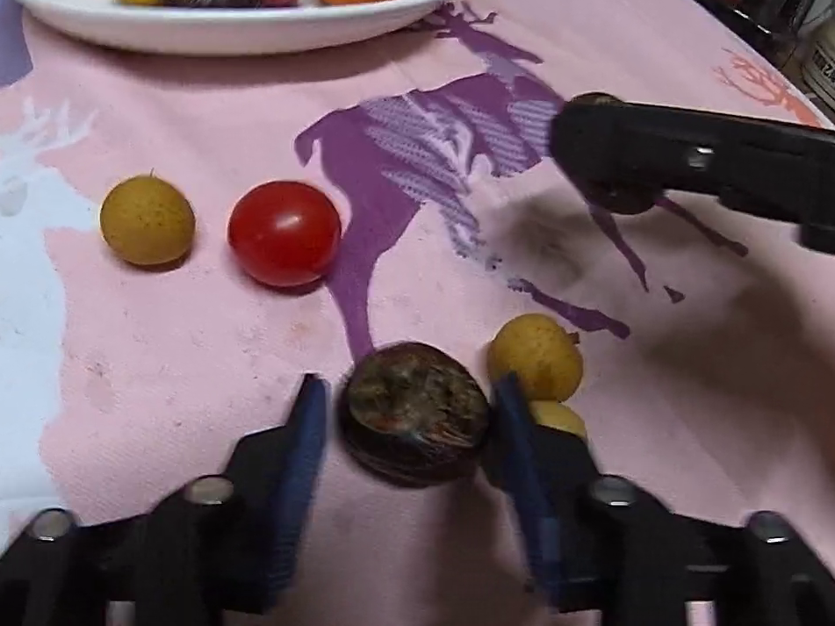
Picture this frame reflected across its vertical center line. On which side of the small yellow fruit @ (145,216), left or right, does the dark brown wrinkled fruit @ (413,414) land?
=> left
Once the image is turned upside down by a half-turn rotation, is the small yellow fruit @ (145,216) on the right or left of the dark brown wrinkled fruit @ (413,414)?
=> right
If you pan a magnifier upward starting at the photo's bottom edge, which of the dark brown wrinkled fruit @ (413,414) or the small yellow fruit @ (145,216) does it pass over first?
=> the dark brown wrinkled fruit
